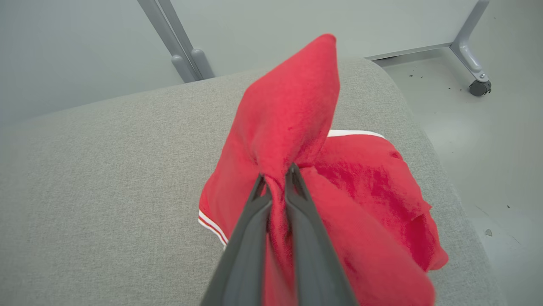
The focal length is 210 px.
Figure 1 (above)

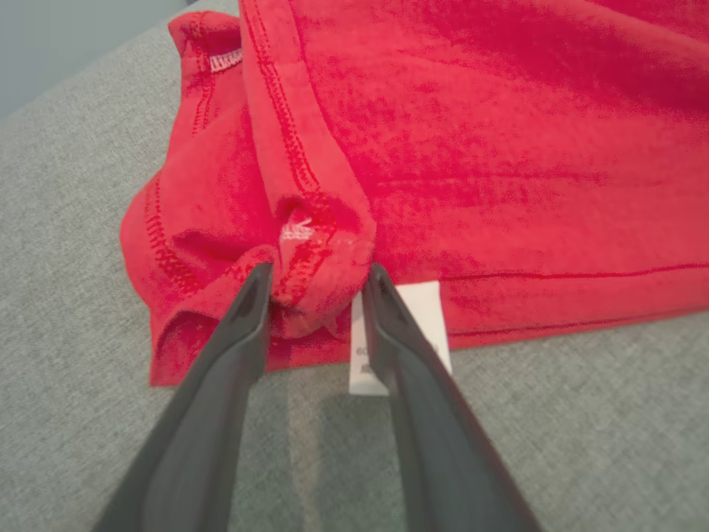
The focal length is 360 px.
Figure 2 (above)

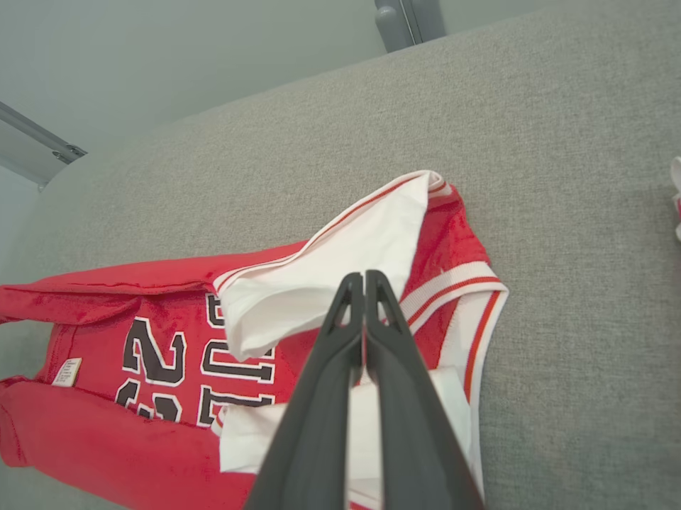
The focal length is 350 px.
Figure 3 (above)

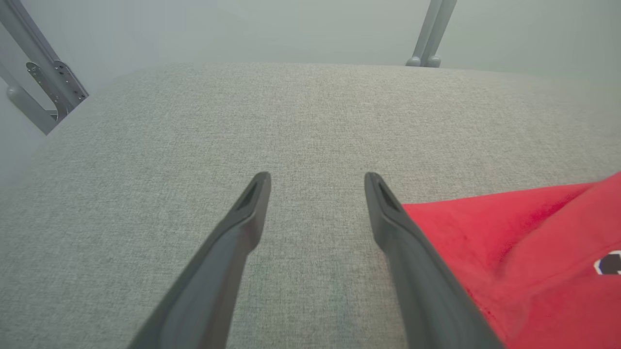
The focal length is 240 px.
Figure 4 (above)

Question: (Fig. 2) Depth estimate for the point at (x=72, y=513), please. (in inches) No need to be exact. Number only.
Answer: 4

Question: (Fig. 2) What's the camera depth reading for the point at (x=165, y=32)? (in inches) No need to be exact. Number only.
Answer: 7

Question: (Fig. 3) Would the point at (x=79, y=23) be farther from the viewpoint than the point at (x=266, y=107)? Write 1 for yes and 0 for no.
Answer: 1

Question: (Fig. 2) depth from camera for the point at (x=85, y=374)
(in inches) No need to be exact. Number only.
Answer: 4

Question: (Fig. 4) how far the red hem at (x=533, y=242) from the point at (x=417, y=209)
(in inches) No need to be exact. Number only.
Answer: 3

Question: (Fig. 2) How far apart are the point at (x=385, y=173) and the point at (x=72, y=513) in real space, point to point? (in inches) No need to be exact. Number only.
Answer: 5

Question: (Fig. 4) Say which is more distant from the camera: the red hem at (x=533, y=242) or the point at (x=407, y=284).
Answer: red hem at (x=533, y=242)

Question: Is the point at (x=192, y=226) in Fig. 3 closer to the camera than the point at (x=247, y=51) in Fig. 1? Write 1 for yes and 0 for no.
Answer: 1

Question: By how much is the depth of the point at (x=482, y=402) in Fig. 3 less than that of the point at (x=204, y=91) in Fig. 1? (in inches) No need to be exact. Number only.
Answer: 8

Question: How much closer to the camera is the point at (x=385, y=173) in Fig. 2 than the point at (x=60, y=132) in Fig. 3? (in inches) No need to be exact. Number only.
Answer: 31

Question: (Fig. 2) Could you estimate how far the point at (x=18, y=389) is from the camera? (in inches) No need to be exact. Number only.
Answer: 4

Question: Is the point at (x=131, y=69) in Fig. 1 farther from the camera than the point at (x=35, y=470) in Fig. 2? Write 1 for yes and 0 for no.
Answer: 1

